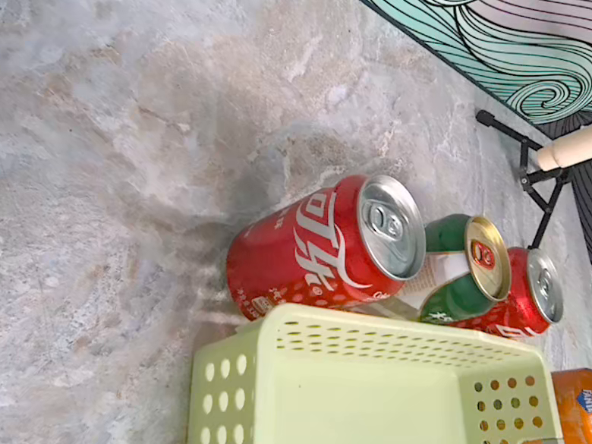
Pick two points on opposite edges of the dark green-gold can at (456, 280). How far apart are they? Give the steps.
Actual span ≈ 7.4 cm
Edges: (434, 323), (488, 219)
Span in the image = √((488 - 434)² + (323 - 219)²) = 117 px
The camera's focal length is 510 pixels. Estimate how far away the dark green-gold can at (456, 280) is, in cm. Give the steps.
Depth = focal length · actual span / span in the image = 510 · 7.4 / 117 = 32.3 cm
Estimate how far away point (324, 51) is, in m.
0.47
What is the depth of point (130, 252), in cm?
28.1
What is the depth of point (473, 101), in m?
0.67
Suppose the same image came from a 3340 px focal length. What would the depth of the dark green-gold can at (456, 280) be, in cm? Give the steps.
Depth = focal length · actual span / span in the image = 3340 · 7.4 / 117 = 211.2 cm
